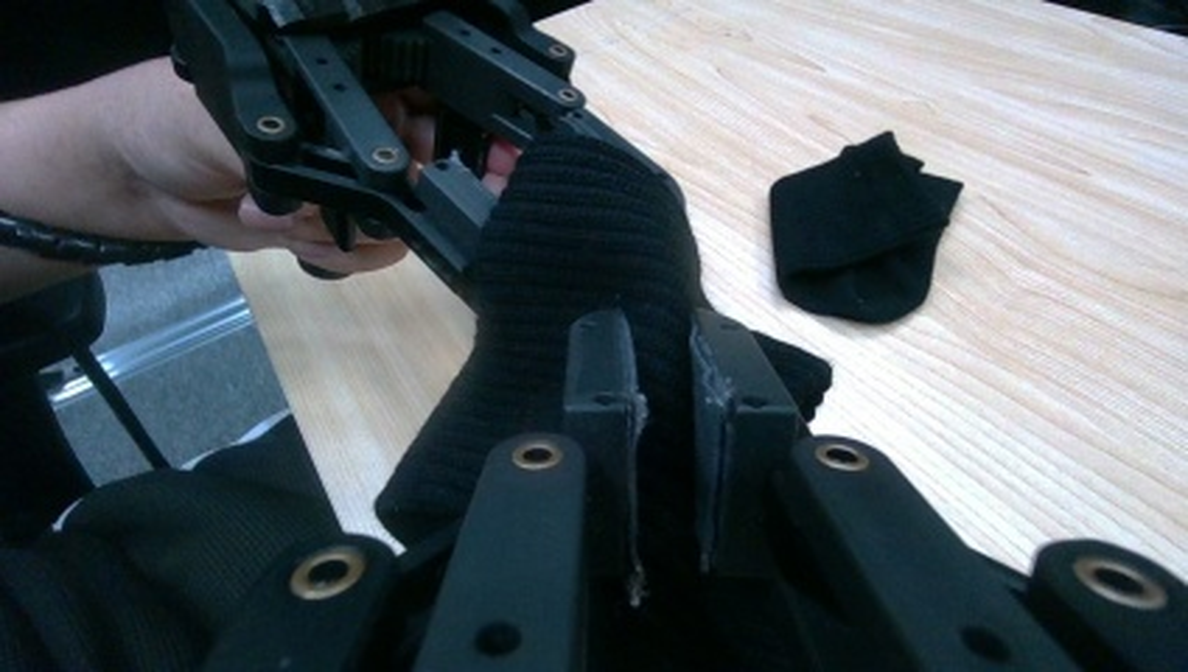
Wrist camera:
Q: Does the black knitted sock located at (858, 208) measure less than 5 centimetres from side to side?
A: no
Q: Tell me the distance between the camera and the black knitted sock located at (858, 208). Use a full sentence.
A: The estimated depth of the black knitted sock located at (858, 208) from the camera is 29.0 centimetres.
